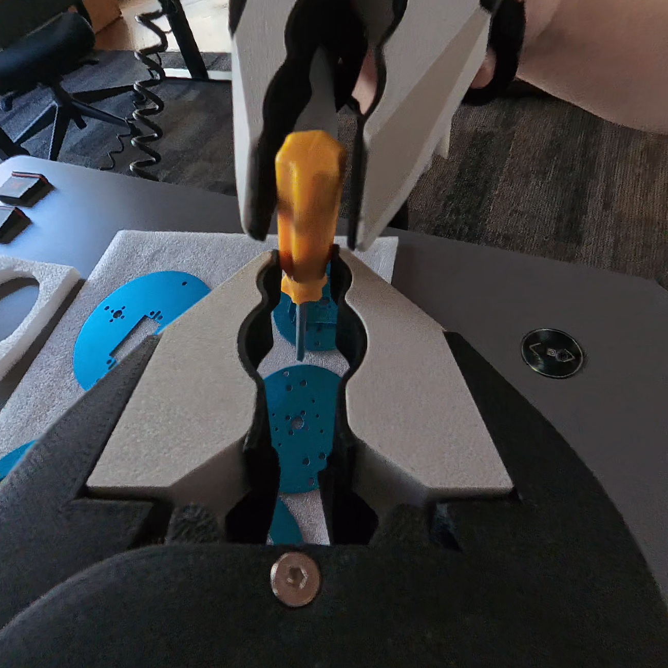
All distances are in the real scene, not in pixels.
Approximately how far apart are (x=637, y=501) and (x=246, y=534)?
0.201 meters

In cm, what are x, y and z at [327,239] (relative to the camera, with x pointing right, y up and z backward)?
(-0.2, 2.8, -11.4)

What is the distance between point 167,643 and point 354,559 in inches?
0.89

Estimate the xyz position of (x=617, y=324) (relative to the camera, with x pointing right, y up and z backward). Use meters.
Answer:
(0.176, 0.010, -0.273)

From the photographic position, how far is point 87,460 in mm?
69

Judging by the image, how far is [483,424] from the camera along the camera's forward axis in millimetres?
78

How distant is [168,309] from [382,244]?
0.183 metres

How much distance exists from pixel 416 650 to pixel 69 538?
0.155 ft

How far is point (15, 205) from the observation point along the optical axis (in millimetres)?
463

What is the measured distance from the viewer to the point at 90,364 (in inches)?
12.43

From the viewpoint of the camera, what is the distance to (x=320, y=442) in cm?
25.8

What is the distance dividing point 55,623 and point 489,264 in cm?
31.2

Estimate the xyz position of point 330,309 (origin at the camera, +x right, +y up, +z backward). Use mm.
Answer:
(-4, 22, -301)

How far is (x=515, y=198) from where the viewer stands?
4.193ft

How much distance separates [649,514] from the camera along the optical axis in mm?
223

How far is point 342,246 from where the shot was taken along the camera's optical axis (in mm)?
329

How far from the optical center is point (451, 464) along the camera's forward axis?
0.234 ft

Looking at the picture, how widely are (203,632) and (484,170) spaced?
60.21 inches
